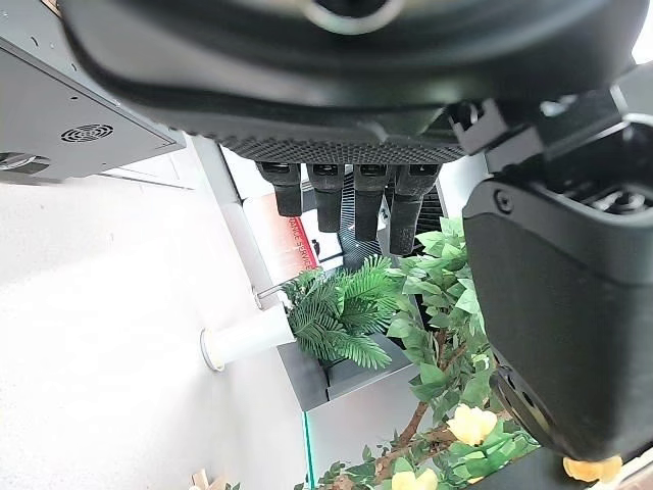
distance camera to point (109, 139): 68.3 cm
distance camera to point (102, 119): 59.3 cm
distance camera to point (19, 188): 85.5 cm
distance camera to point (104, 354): 94.7 cm
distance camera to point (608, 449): 7.6 cm
